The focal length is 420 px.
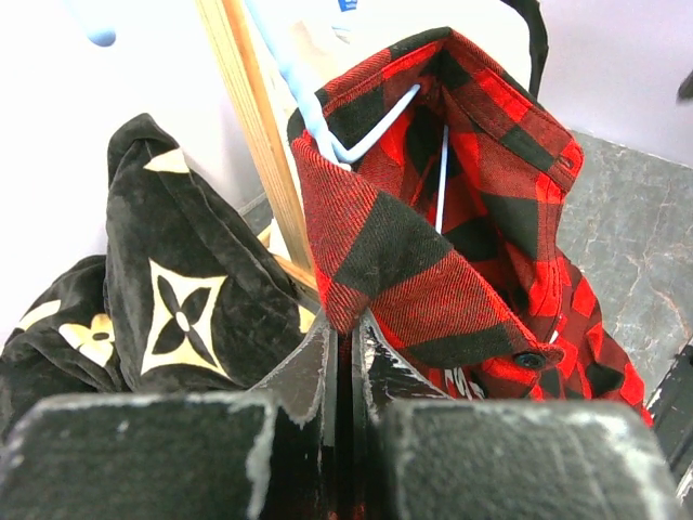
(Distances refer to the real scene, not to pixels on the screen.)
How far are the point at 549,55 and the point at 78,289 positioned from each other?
92.5 centimetres

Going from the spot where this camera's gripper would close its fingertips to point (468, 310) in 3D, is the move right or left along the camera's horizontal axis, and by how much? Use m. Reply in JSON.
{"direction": "right", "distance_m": 0.044}

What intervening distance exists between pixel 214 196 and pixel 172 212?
0.299 feet

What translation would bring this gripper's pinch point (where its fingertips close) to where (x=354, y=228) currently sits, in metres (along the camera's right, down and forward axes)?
(0.003, -0.028, -0.035)

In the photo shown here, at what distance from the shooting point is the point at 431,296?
0.15 m

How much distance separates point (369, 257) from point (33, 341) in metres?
0.60

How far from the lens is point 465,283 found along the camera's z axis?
148 millimetres

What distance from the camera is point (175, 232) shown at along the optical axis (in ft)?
1.83

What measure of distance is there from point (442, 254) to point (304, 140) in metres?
0.06

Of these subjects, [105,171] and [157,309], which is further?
[105,171]

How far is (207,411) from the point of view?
3.4 centimetres

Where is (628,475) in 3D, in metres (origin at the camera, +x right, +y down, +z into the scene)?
(0.020, 0.016, 0.031)

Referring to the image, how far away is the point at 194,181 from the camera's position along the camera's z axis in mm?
630

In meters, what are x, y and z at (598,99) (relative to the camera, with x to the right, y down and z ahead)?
(0.469, -0.307, 0.800)

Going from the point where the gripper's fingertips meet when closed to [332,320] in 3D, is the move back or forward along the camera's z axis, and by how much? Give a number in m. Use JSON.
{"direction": "back", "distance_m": 0.033}

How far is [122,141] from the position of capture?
60.2cm

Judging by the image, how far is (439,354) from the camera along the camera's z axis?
16.7 cm

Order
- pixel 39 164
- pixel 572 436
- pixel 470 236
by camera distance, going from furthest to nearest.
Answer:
pixel 39 164
pixel 470 236
pixel 572 436

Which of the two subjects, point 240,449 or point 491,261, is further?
point 491,261

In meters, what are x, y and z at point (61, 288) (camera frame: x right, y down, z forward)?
(-0.441, 0.044, 0.632)

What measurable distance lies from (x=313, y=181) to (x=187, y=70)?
63.4 centimetres

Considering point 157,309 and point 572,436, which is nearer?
point 572,436

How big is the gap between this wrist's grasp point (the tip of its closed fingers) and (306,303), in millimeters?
530

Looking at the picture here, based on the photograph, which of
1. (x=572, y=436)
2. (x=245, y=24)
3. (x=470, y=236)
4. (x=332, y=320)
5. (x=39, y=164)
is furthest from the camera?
(x=39, y=164)

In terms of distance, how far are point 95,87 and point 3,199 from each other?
0.659ft

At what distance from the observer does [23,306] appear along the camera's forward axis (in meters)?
0.67

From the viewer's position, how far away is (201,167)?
73.7 centimetres
